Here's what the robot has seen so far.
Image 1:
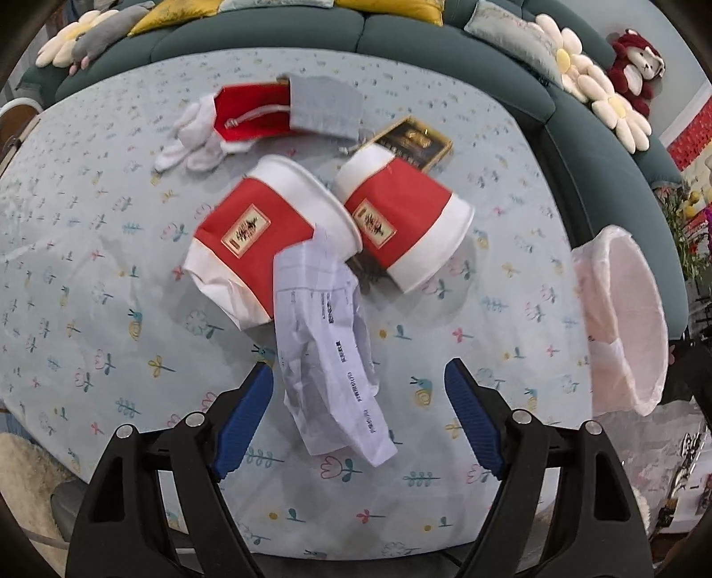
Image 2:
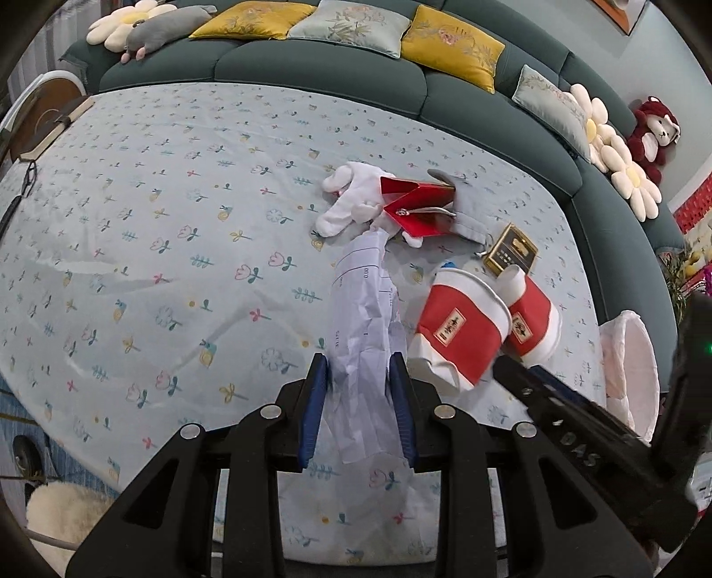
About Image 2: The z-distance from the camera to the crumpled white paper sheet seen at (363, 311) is twelve centimetres.
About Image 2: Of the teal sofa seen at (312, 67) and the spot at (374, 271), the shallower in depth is the spot at (374, 271).
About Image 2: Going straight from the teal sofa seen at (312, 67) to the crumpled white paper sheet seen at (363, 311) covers eighty-five centimetres.
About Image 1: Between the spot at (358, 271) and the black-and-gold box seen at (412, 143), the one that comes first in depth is the spot at (358, 271).
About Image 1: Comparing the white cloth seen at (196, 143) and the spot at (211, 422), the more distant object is the white cloth seen at (196, 143).
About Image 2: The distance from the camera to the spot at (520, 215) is thirty-five centimetres.
